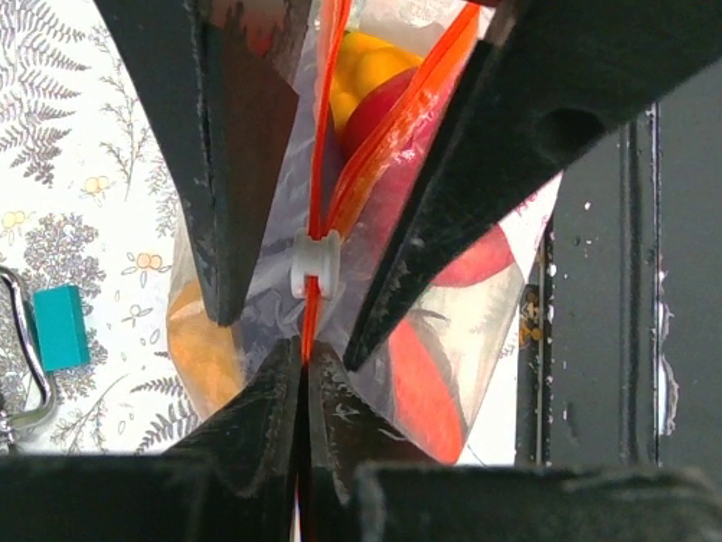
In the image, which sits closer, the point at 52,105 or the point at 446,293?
the point at 446,293

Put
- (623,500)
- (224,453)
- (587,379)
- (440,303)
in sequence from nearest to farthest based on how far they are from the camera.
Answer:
(623,500)
(224,453)
(440,303)
(587,379)

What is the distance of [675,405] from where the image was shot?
36.4 centimetres

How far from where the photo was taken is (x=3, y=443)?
1.129 ft

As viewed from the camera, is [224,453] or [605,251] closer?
[224,453]

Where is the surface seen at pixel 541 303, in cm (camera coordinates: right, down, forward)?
(10.6, 1.9, 37.8)

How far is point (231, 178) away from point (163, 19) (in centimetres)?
3.0

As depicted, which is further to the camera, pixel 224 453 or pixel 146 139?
pixel 146 139

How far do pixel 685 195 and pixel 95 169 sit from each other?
14.21 inches

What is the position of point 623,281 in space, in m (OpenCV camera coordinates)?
(0.152, 0.006, 0.374)

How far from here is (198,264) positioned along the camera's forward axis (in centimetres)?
11.6

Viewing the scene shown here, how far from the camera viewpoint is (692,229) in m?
0.374

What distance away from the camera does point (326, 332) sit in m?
0.147

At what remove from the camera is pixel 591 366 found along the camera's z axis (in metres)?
0.370

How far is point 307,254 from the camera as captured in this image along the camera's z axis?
137mm

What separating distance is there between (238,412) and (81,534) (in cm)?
6.6

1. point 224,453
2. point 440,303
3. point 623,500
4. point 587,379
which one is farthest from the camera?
point 587,379

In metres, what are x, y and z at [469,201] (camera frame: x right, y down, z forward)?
(0.014, -0.009, 0.086)

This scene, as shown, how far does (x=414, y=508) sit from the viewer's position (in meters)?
0.033

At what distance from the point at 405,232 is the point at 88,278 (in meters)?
0.338

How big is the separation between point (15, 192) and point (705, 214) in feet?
1.398

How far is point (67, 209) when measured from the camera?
386mm
